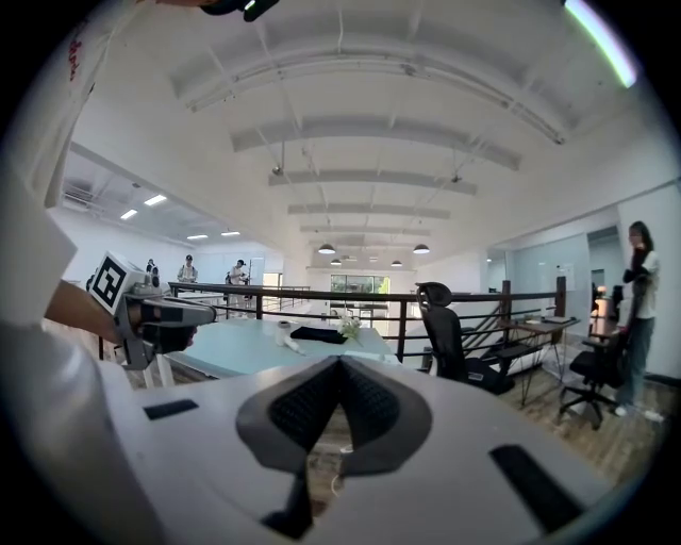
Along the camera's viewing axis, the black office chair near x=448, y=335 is 79.6 cm out.
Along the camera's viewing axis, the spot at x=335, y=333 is 100.9 cm out.
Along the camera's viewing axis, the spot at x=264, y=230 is 437.3 cm out.
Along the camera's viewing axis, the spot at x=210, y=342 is 63.8 cm out.
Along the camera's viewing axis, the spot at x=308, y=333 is 95.3 cm out.
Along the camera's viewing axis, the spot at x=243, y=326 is 102.7 cm out.
